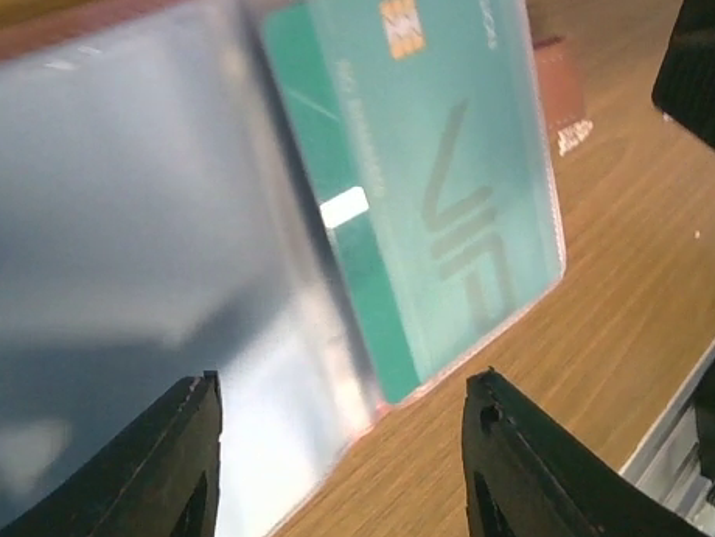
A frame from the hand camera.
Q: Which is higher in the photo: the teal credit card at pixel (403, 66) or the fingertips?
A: the teal credit card at pixel (403, 66)
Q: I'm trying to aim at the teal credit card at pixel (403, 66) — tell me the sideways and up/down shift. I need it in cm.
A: right 1.2 centimeters, up 4.4 centimeters
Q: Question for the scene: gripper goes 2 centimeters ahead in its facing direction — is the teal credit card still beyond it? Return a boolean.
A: true
